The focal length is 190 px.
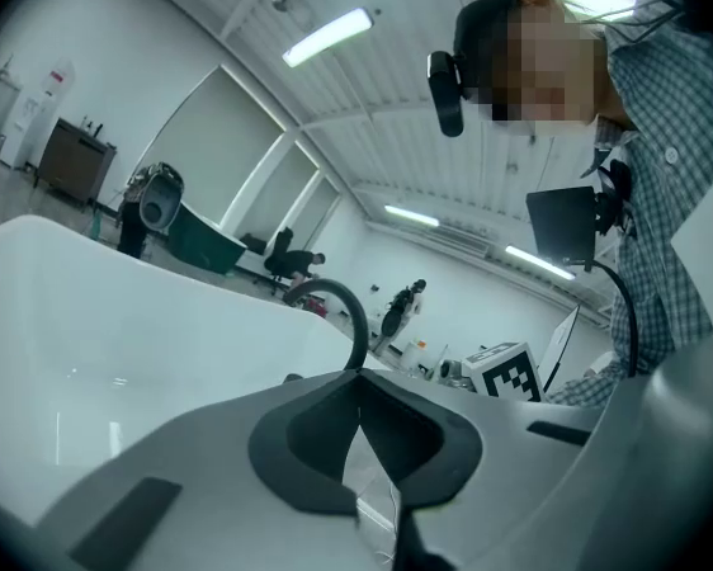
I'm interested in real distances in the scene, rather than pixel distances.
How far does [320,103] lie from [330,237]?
111.65 inches

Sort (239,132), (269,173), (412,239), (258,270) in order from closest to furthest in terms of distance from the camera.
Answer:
(239,132) < (269,173) < (258,270) < (412,239)

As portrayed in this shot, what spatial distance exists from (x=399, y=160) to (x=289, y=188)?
214.3cm

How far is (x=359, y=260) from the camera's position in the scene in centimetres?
525.0

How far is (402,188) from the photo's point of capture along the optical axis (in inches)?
139.89

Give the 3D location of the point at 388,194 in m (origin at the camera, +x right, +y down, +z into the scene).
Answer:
(0.672, -1.856, 3.643)

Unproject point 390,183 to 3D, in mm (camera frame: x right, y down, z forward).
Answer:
(704, -2102, 3604)

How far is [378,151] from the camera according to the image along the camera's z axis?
2833 mm

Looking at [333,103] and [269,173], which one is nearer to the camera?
[333,103]

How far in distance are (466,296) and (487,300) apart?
1.581 feet

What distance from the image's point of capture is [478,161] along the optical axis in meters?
1.99

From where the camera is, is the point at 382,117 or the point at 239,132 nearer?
the point at 382,117

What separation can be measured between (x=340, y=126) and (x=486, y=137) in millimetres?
2253

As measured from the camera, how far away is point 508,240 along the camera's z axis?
9.846 ft

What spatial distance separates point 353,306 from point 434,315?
4.27 meters

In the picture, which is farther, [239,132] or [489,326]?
[489,326]

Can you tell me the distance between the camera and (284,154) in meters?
2.96

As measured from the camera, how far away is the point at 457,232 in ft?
11.54

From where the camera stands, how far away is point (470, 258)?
3747 millimetres

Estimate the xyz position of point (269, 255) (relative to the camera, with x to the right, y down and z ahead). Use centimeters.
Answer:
(-161.6, -54.5, 333.3)

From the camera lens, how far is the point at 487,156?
1831 millimetres

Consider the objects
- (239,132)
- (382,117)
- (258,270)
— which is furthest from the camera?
(258,270)

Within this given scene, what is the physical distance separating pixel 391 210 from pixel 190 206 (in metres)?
3.79
